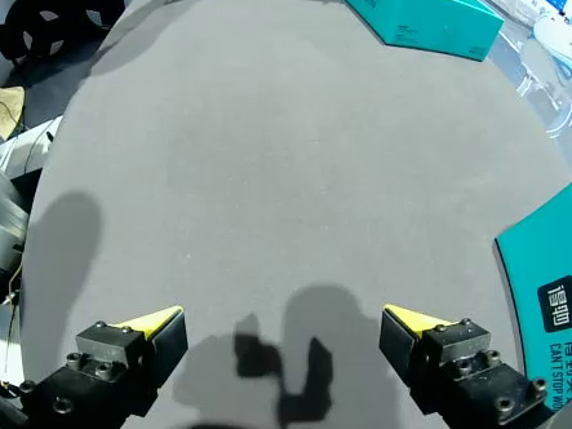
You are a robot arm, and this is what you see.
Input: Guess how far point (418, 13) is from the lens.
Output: 369 millimetres.
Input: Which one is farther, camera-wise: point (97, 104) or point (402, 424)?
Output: Point (97, 104).
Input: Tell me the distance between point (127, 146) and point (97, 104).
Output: 148 millimetres.
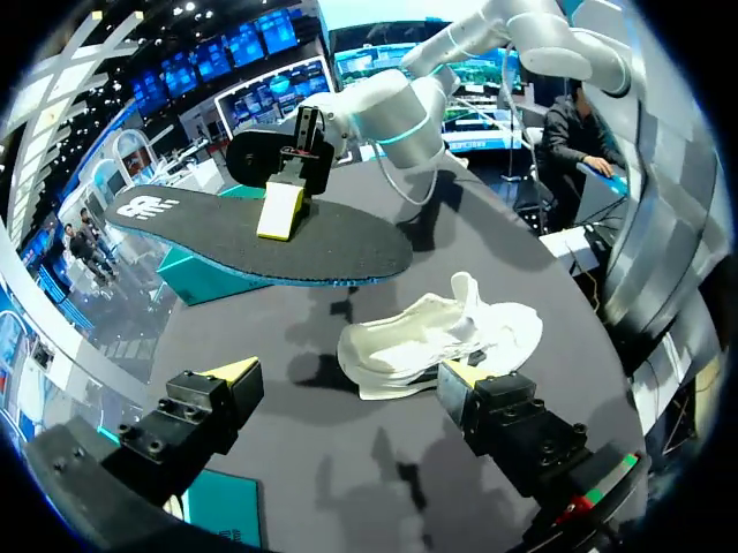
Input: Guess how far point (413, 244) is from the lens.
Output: 520 millimetres.
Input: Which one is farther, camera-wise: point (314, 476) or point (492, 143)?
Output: Point (492, 143).
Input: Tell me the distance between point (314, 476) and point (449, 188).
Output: 753 millimetres.
